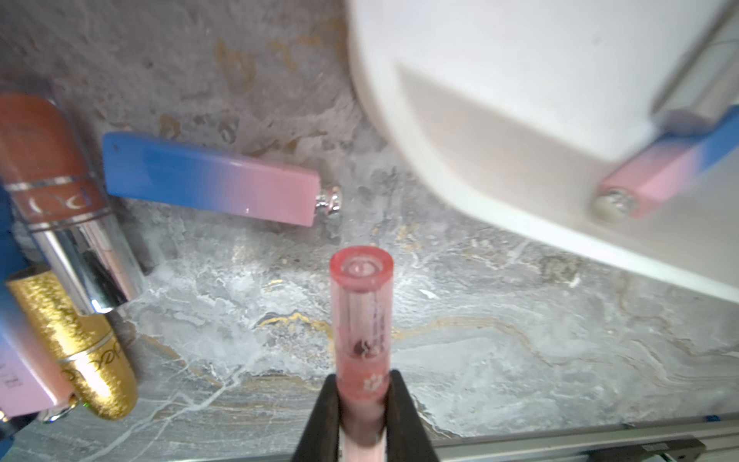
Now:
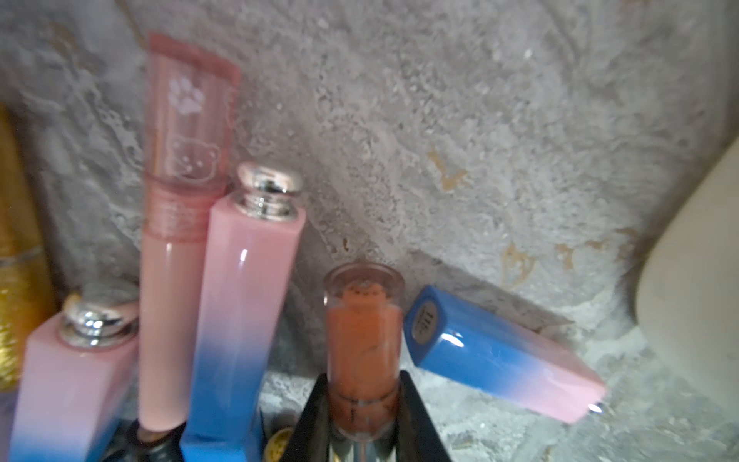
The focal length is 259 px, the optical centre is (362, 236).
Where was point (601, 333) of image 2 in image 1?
[361, 146]
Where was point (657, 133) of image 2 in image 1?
out of view
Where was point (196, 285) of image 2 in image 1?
out of view
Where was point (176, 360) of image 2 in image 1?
out of view
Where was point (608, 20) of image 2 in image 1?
out of view
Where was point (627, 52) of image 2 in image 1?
out of view
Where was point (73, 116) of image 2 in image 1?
out of view
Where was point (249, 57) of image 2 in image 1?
out of view
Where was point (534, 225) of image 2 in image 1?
[234, 18]
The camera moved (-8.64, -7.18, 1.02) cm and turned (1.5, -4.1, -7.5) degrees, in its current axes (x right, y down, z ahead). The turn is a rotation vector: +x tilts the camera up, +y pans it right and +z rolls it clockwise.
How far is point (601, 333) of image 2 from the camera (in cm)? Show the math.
In image 1: (361, 146)
Lens distortion: small
Corrected for the turn = (361, 146) rotated by (-1.5, 4.1, 7.5) degrees = (391, 155)
Disparity in x = 391 - 601 = -210 px
Pixels from centre = 391 - 362 = 29 px
Depth = (focal length * move right - pixels from centre * move ahead) / disparity = (259 * (-8.64) - 29 * 1.02) / (-210) = (-2237.76 - 29.58) / (-210) = -2267.34 / (-210) = 10.8 cm
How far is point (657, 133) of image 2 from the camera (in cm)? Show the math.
In image 1: out of view, so can't triangulate
Depth: about 8.0 cm
